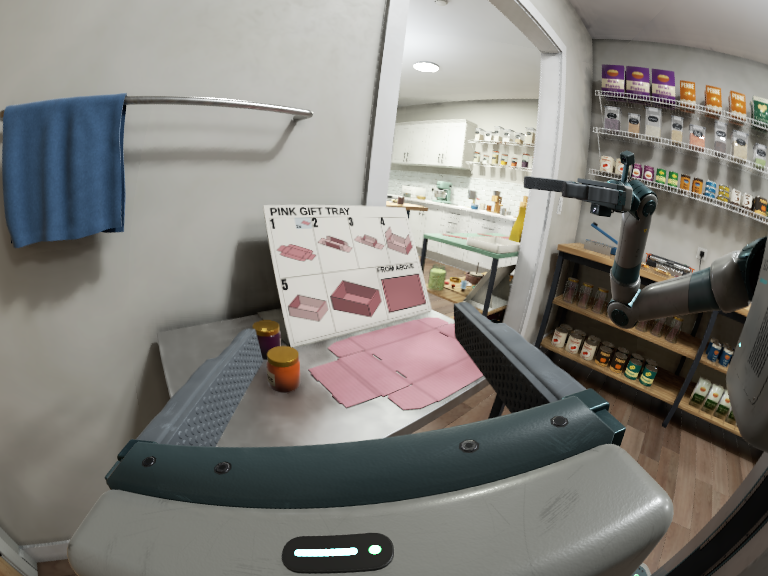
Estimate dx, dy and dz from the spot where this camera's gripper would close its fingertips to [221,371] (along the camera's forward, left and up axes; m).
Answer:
(-0.065, 0.061, -0.011)

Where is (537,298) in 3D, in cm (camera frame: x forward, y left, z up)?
(206.7, -105.6, -7.2)

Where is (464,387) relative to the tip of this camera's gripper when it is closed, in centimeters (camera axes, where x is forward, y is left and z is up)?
(35.0, -16.3, -15.0)

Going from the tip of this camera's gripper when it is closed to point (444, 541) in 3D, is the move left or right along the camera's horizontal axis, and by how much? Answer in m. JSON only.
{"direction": "right", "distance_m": 0.028}

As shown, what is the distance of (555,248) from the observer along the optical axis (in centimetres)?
205.1

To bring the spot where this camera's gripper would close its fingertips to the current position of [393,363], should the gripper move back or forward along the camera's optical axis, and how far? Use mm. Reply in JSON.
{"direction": "forward", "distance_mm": 403}

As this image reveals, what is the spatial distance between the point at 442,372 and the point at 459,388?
0.182ft

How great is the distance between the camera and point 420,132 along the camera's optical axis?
5.145m

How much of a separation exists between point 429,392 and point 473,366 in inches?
5.52

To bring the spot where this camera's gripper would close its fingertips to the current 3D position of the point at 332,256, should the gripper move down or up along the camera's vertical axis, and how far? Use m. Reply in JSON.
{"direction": "up", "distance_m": 0.100}

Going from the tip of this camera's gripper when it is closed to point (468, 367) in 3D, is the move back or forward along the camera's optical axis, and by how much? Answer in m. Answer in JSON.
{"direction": "forward", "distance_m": 0.412}

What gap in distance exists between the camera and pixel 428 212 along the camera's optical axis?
498.2 cm

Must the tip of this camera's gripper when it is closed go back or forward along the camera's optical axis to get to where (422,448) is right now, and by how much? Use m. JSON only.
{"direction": "back", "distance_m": 0.138}

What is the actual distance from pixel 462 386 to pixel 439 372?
0.056m

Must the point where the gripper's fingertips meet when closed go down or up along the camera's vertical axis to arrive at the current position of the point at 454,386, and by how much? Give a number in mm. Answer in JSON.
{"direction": "down", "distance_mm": 146}

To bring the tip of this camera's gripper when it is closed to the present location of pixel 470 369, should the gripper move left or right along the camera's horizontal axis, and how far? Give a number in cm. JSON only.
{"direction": "right", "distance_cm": 18.8}

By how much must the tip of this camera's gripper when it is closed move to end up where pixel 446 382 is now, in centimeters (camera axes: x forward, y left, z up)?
(35.6, -13.1, -14.1)

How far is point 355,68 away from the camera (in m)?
0.718

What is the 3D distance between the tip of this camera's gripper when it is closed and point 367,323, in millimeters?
541

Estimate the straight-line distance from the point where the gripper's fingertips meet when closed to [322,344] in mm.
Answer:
469
